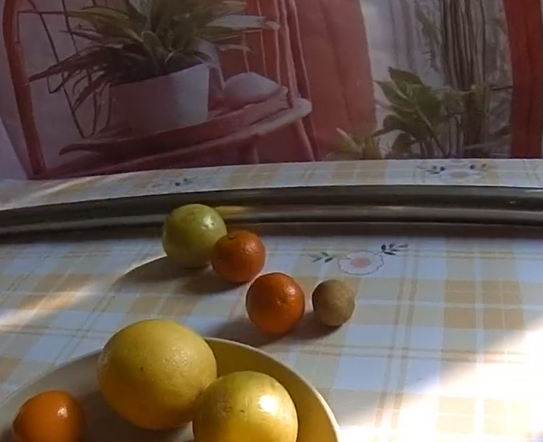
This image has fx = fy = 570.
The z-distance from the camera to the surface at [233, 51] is 810 mm.
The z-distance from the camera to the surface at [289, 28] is 827 mm.
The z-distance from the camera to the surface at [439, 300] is 344 mm.
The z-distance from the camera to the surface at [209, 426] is 229 mm.
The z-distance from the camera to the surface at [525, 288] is 340 mm.
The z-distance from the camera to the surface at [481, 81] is 956 mm.
